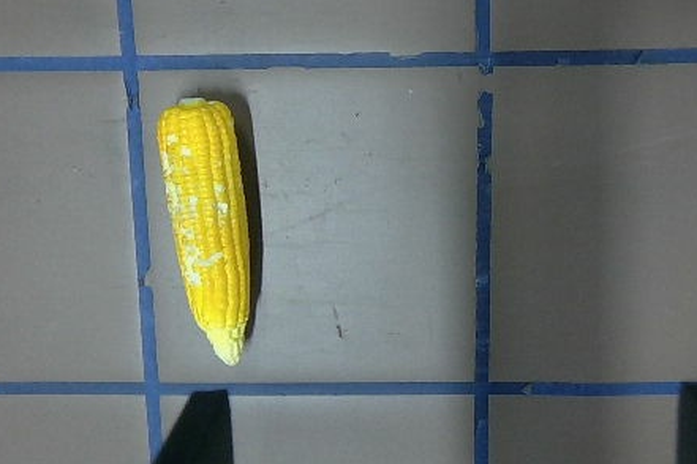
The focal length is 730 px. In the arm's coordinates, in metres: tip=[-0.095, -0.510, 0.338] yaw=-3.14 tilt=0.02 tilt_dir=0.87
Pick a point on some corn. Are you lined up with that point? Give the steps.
Corn: pixel (199, 155)
Where the gripper would land: (419, 161)
Offset right in the picture ~ -0.137 m
Offset up in the picture ~ 0.013 m
Picture right, in the arm's axes = (cos(yaw), sin(yaw)) = (cos(-3.14), sin(-3.14)) = (-1.000, -0.002)
Picture up, in the arm's axes = (-sin(yaw), cos(yaw)) = (0.002, -1.000)
Move = offset right * picture right + offset up * picture up = -0.137 * (-1.000, -0.002) + 0.013 * (0.002, -1.000) = (0.137, -0.013) m
Goal = tip + move = (-0.095, -0.510) + (0.137, -0.013) = (0.042, -0.523) m
Distance to move = sqrt(0.137**2 + (-0.013)**2) = 0.138 m
Lined up (within 0.02 m)? 0.138 >= 0.02, so no
